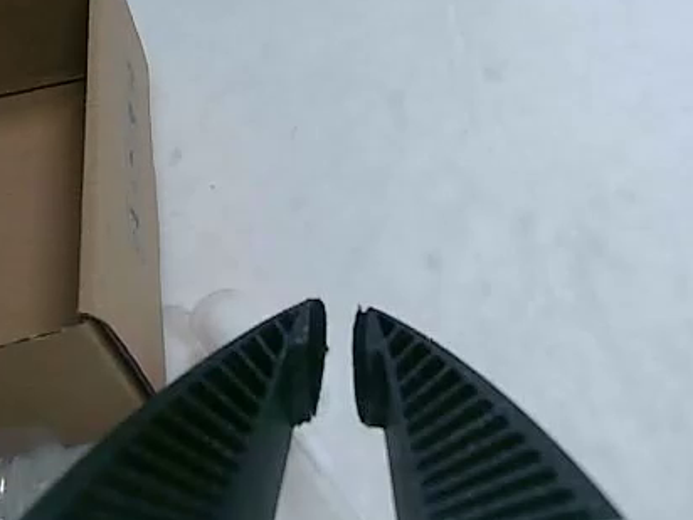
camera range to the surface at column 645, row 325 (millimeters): 220
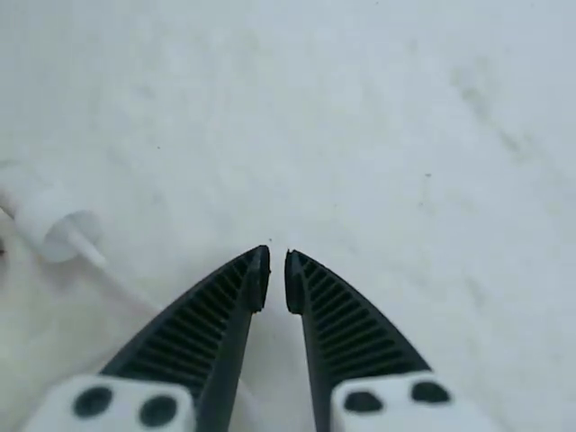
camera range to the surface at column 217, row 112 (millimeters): 183
